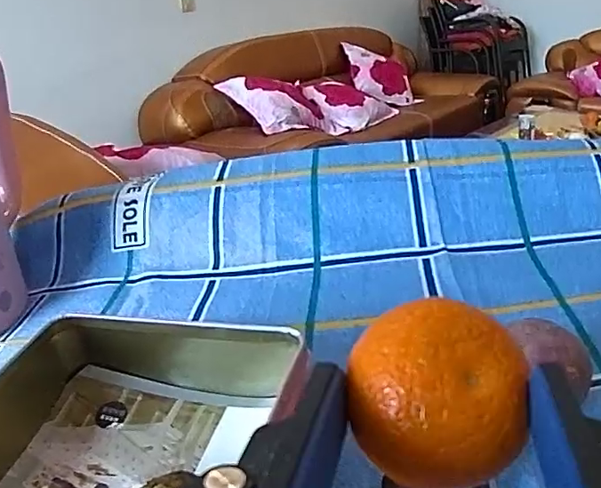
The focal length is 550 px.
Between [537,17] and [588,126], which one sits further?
[537,17]

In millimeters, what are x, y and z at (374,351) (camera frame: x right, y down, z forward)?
(16, 23, 116)

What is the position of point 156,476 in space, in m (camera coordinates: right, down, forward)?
(-0.070, 0.103, 0.227)

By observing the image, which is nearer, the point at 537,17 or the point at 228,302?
the point at 228,302

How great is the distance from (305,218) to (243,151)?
5.524 ft

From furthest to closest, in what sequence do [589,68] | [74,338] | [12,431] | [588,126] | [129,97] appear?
[589,68] > [129,97] > [588,126] > [74,338] > [12,431]

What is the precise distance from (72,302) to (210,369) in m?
0.19

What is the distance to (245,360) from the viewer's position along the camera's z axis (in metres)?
0.25

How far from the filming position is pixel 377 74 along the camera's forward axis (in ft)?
9.88

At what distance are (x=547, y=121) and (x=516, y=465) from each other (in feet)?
6.98

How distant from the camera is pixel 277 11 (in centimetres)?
307.0

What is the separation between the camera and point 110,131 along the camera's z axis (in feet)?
7.95

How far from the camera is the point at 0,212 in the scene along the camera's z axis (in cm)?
39.0

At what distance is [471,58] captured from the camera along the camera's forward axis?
3.65 m

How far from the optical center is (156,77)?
2.56 meters

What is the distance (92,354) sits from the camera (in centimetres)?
28.9

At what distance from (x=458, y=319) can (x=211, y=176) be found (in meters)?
0.36
